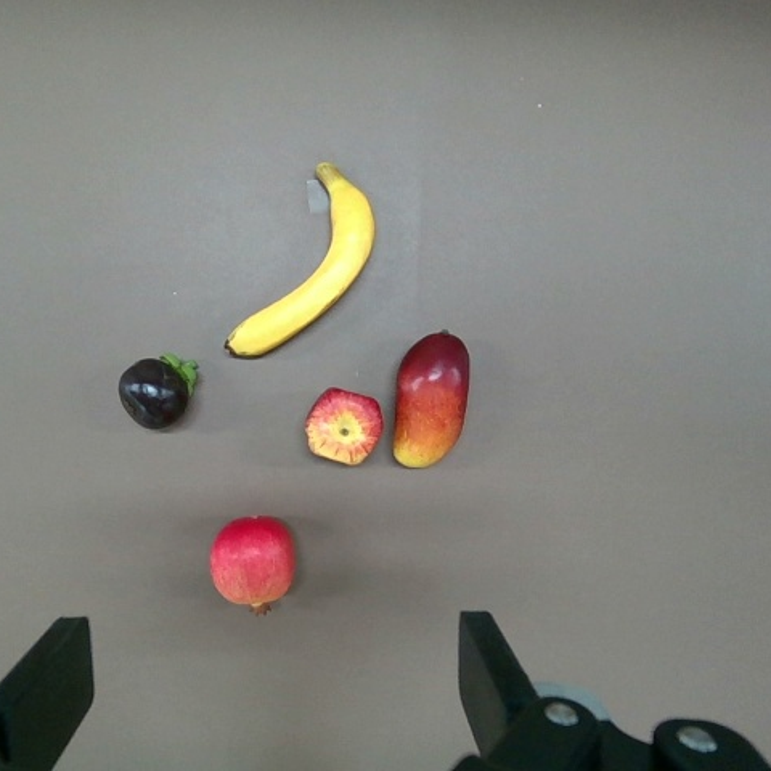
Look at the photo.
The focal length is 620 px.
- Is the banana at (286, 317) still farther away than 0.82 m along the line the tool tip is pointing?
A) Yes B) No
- B
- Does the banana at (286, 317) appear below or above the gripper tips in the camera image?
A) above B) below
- A
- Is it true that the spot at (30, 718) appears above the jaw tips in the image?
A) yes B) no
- B
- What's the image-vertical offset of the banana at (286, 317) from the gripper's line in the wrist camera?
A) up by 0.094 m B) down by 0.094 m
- A
